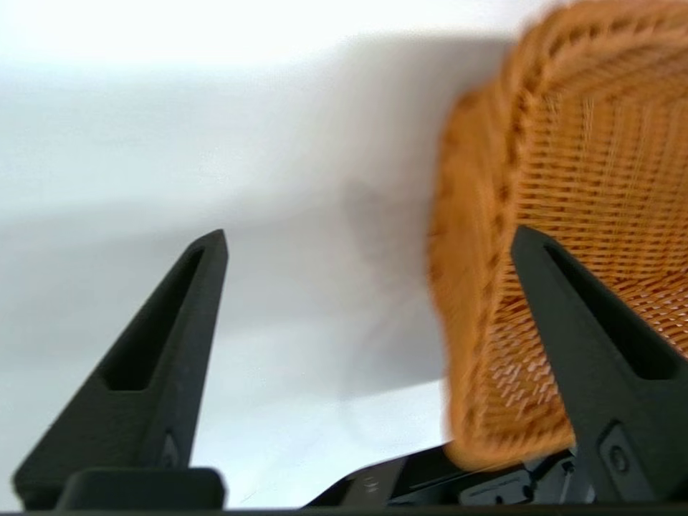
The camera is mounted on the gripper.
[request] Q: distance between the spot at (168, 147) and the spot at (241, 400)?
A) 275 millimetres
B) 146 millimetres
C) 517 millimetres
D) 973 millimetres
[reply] B
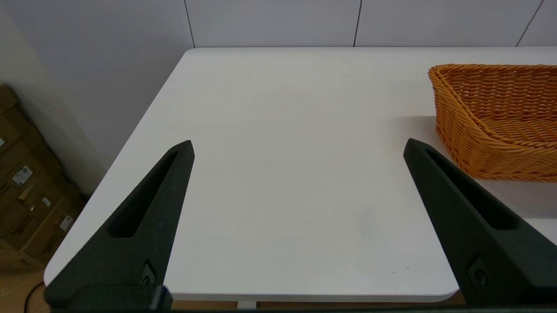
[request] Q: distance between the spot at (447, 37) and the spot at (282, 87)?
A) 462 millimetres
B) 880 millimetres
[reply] A
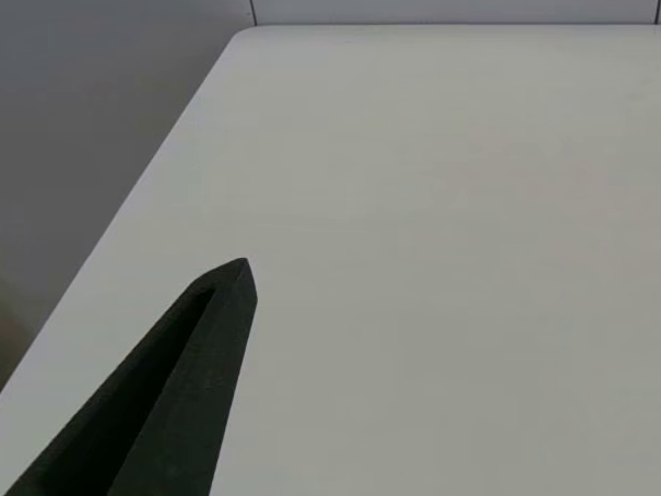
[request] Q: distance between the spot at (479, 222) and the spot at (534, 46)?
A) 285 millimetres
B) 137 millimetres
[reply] A
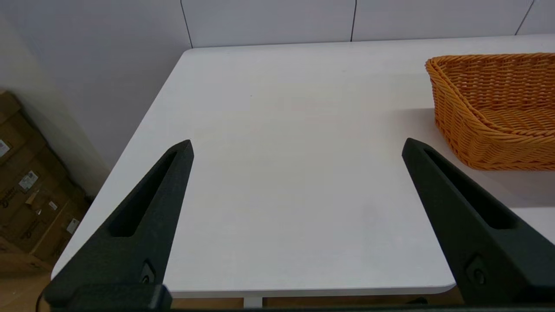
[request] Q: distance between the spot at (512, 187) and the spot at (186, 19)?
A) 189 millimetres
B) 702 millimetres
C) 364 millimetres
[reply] B
